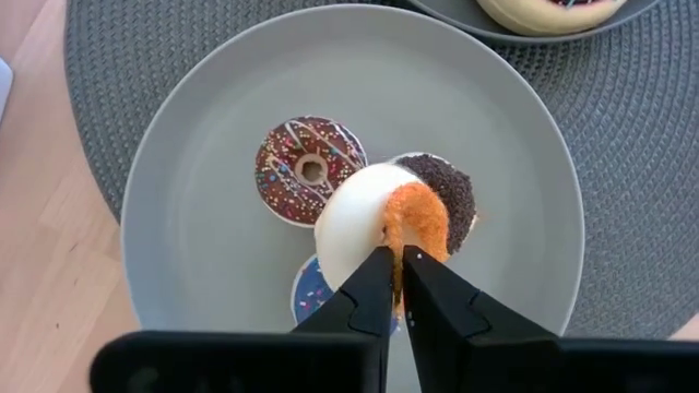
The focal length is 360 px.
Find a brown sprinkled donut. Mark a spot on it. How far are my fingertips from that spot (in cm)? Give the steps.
Where the fingertips would meet: at (385, 261), depth ≈ 11.0 cm
Brown sprinkled donut: at (311, 154), depth ≈ 14.9 cm
Forward = object depth - fingertip depth = 14.9 - 11.0 = 3.9 cm
Right of the fingertips ≈ -2.7 cm
Down from the fingertips ≈ -3.8 cm
Total distance = √(forward² + right² + down²) = √(3.9² + (-2.7)² + (-3.8)²) = 6.1 cm
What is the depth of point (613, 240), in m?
0.18
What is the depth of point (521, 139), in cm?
16.7
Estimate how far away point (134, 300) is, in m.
0.14
